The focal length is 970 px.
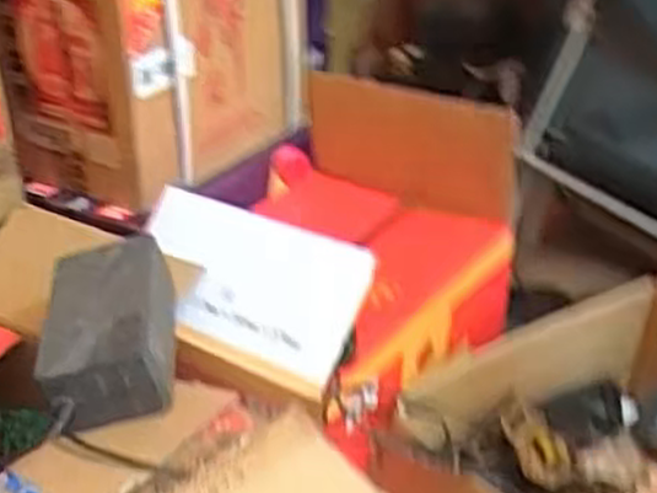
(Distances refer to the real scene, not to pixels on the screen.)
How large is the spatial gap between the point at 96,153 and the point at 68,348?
1.040ft

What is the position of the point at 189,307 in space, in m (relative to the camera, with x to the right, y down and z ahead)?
(-0.137, 0.061, 0.954)

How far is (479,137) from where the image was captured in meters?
1.130

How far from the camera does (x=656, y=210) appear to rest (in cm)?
126.7

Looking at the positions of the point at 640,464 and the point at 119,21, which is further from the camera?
the point at 640,464

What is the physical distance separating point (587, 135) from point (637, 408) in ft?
1.137

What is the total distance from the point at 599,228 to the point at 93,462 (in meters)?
0.832

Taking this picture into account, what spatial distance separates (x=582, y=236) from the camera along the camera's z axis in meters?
1.380

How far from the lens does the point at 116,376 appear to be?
0.772m

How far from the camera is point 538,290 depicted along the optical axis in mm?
1462

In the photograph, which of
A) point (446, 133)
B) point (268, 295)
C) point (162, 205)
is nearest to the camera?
point (268, 295)

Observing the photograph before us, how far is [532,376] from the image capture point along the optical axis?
3.760 ft

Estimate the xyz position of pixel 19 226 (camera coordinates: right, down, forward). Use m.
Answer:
(-0.342, -0.022, 1.059)

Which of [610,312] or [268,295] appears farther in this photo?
[610,312]

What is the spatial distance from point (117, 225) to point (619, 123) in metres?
0.623

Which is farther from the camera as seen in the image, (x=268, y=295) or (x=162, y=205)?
(x=162, y=205)

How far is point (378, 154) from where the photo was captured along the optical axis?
1219 mm

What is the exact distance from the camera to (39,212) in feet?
3.479

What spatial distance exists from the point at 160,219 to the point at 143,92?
13.1cm

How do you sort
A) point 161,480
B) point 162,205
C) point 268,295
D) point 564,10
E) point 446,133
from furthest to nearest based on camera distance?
point 564,10 > point 446,133 > point 162,205 > point 268,295 > point 161,480

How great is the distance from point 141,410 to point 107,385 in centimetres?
3.5

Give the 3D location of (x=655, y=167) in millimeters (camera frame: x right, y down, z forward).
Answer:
(389, -91, 1219)

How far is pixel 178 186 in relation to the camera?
1033 mm
